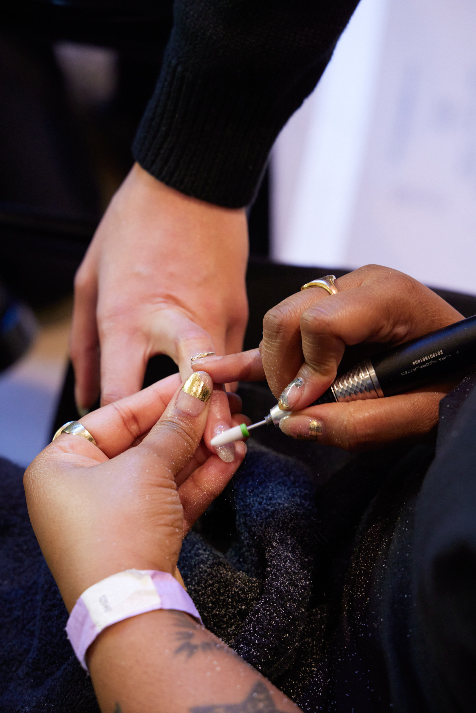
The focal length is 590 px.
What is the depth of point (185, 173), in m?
0.43
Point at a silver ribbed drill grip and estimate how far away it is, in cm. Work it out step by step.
Position in the image: (357, 384)
Endpoints: (332, 392), (376, 378)
Apparent span = √((376 - 332)² + (392 - 378)²) = 46 px
True span ≈ 2.5 cm
Distance = focal length · true span / apparent span = 590 · 2.5 / 46 = 32.1 cm
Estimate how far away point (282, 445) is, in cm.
34.6
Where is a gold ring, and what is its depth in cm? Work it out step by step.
Position in the image: (74, 431)
Endpoints: (58, 428), (95, 440)
Apparent span = √((95 - 58)² + (440 - 428)²) = 39 px
True span ≈ 2.3 cm
Distance = focal length · true span / apparent span = 590 · 2.3 / 39 = 34.8 cm
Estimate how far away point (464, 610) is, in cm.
21.0
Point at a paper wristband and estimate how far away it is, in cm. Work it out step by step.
Position in the image: (123, 604)
Endpoints: (66, 627), (178, 582)
Apparent span = √((178 - 66)² + (627 - 582)²) = 121 px
True span ≈ 5.3 cm
Distance = focal length · true span / apparent span = 590 · 5.3 / 121 = 25.8 cm
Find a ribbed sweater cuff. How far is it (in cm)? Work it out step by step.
Position in the image: (210, 134)
Endpoints: (138, 130), (274, 138)
Apparent span = √((274 - 138)² + (138 - 130)²) = 136 px
True span ≈ 9.9 cm
Distance = focal length · true span / apparent span = 590 · 9.9 / 136 = 42.9 cm
